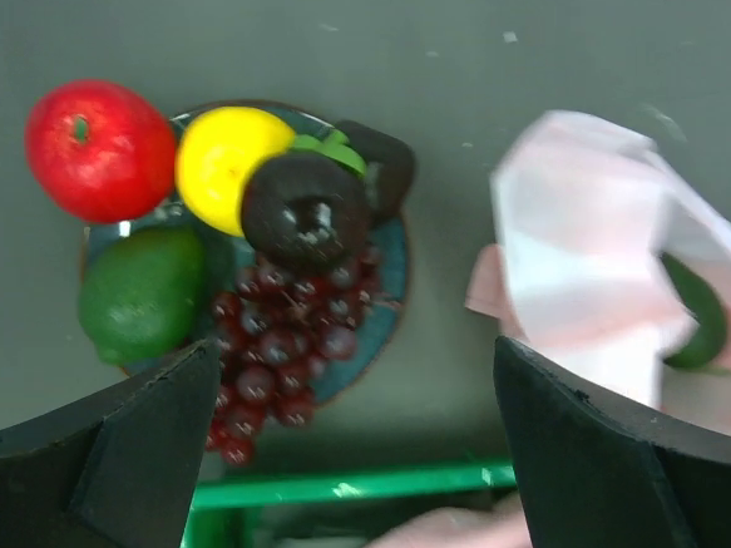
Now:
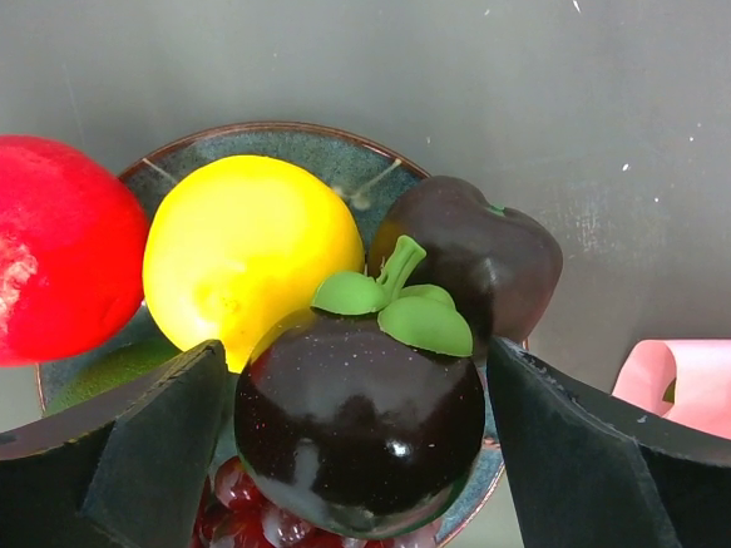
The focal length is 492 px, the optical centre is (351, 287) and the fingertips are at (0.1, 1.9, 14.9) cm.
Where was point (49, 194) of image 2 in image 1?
[135, 110]
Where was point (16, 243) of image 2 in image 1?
[118, 127]
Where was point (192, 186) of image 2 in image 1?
[209, 115]
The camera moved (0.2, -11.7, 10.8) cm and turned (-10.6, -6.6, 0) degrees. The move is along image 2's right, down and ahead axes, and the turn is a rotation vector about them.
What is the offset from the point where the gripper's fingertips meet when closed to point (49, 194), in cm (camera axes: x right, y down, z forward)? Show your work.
In image 1: (135, 110)
Lens distortion: small
Corrected for the turn = (135, 110) rotated by (10.6, 6.6, 0) degrees = (184, 9)
Shift in y = 9 − 194 = -185 px
Pixels from centre = 9 − 287 = -278 px
Depth = (focal length × move down − pixels from centre × move ahead) / shift = (492 × (-11.7) − (-278) × 10.8) / (-185) = (-5756.4 − (-3002.4)) / (-185) = -2754 / (-185) = 14.9 cm
Right of the camera ≈ -9.3 cm
Down from the camera ≈ -2.9 cm
Offset = (right, down, depth) − fingertips = (-9.3, -2.9, 14.9) − (0.1, 1.9, 14.9) = (-9.4, -4.8, 0.0) cm
Is that point where the fingertips would close? no
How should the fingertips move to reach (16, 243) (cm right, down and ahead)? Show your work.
In image 1: (118, 127)
Lens distortion: small
Corrected for the turn = (118, 127) rotated by (10.6, 6.6, 0) degrees = (169, 29)
Shift in y = 29 − 243 = -214 px
Pixels from centre = 29 − 287 = -258 px
Depth = (focal length × move down − pixels from centre × move ahead) / shift = (492 × (-11.7) − (-258) × 10.8) / (-214) = (-5756.4 − (-2786.4)) / (-214) = -2970 / (-214) = 13.9 cm
Right of the camera = (x − centre x) × depth / focal length = (16 − 351) × 13.9 / 492 = -9.5 cm
Down from the camera = (y − centre y) × depth / focal length = (243 − 287) × 13.9 / 492 = -1.2 cm
Offset = (right, down, depth) − fingertips = (-9.5, -1.2, 13.9) − (0.1, 1.9, 14.9) = (-9.6, -3.1, -1.0) cm
Is that point where the fingertips would close? no
